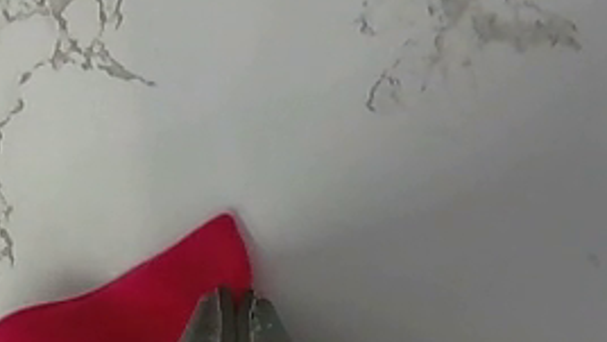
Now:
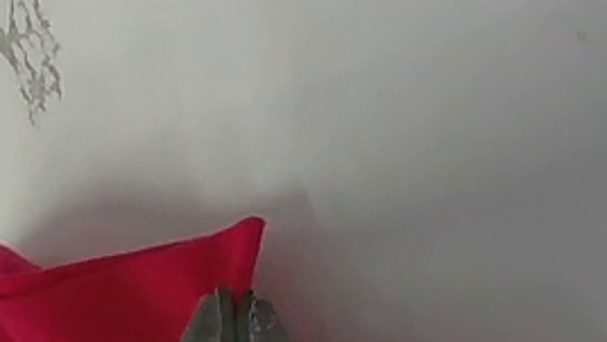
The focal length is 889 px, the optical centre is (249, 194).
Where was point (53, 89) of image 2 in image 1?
[4, 254]
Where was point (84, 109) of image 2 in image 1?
[41, 280]
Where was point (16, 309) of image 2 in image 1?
out of view
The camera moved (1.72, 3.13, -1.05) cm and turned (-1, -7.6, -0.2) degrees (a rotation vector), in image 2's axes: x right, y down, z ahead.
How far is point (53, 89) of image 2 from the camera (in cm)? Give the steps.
Match in image 1: (4, 254)
Lens distortion: small
Corrected for the turn = (4, 254) rotated by (1, 7.6, 0.2) degrees = (127, 236)
Disparity in y = 236 - 89 = 147 px
Pixels from centre = 236 - 194 = 42 px
Depth = (focal length * move down - pixels from centre * move ahead) / disparity = (889 * 3.13 - 42 * (-1.05)) / 147 = (2782.57 - (-44.1)) / 147 = 2826.67 / 147 = 19.2 cm
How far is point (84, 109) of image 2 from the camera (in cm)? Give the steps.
Match in image 1: (41, 280)
Lens distortion: small
Corrected for the turn = (41, 280) rotated by (1, 7.6, 0.2) degrees = (162, 262)
Disparity in y = 262 - 109 = 153 px
Pixels from centre = 262 - 194 = 68 px
Depth = (focal length * move down - pixels from centre * move ahead) / disparity = (889 * 3.13 - 68 * (-1.05)) / 153 = (2782.57 - (-71.4)) / 153 = 2853.97 / 153 = 18.7 cm
